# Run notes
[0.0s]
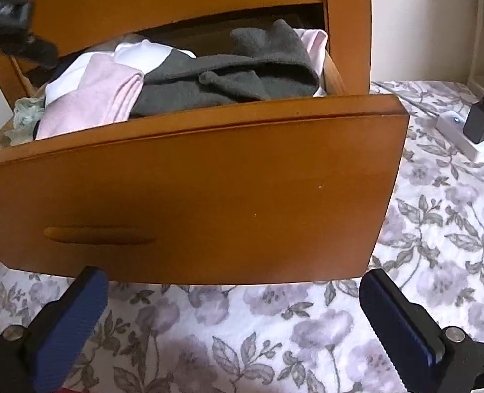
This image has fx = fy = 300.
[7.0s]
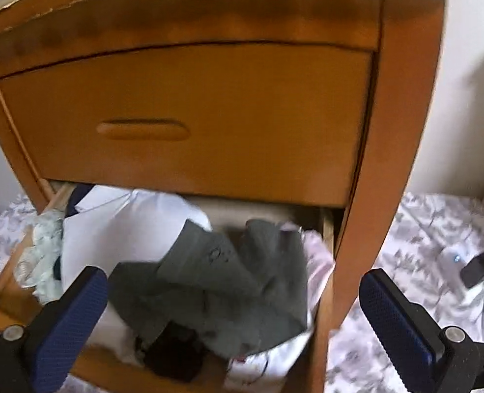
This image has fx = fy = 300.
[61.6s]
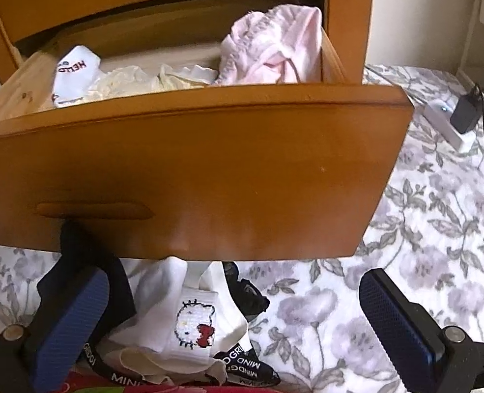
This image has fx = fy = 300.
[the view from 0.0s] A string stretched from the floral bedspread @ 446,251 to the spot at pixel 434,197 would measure 9.4 centimeters.
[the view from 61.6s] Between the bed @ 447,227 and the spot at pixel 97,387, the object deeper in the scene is the bed @ 447,227.
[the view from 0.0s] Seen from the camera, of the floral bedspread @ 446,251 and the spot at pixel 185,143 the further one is the floral bedspread @ 446,251.
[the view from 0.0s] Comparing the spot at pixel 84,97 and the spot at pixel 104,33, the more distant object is the spot at pixel 104,33.
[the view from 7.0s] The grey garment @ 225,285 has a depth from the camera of 25.0 centimeters.
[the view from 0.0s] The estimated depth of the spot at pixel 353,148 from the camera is 12.9 centimeters.
